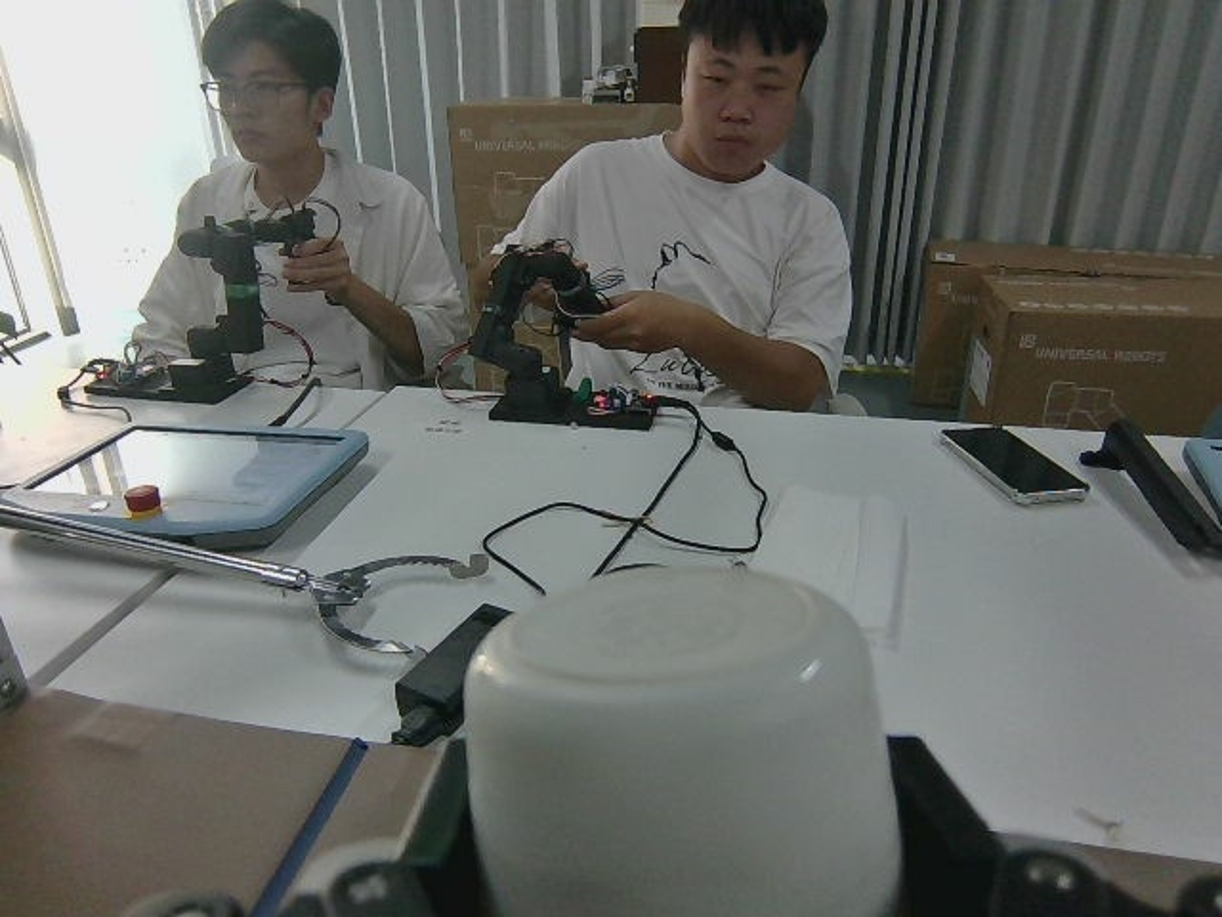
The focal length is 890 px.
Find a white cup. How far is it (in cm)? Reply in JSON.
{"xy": [676, 744], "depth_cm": 10.5}
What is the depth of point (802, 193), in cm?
141.3
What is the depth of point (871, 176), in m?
3.029
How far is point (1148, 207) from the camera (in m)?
2.939
